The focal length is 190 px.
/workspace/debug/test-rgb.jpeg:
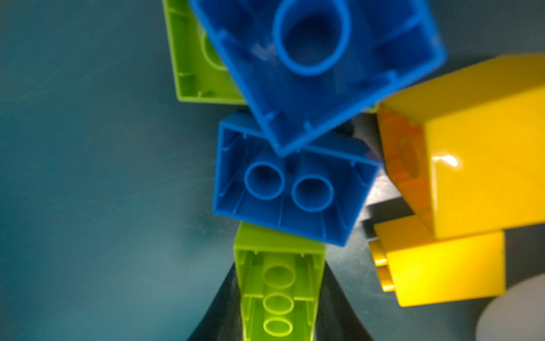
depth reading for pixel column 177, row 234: 0.111 metres
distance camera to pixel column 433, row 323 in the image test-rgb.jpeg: 0.111 metres
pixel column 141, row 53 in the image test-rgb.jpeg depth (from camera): 0.076 metres
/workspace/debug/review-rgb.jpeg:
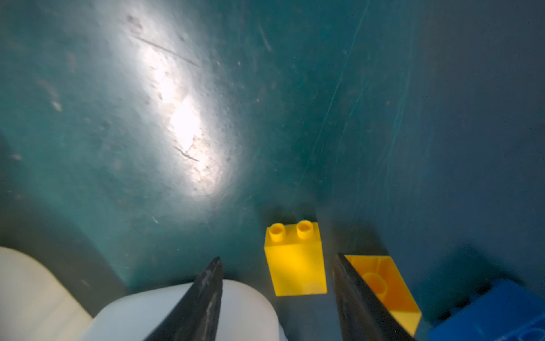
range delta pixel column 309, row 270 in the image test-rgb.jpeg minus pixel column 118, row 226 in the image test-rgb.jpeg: -0.038 metres
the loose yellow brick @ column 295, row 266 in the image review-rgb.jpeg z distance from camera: 0.110 metres
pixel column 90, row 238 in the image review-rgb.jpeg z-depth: 0.135 metres
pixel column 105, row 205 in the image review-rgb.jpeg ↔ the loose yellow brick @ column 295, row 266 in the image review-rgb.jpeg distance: 0.126 metres
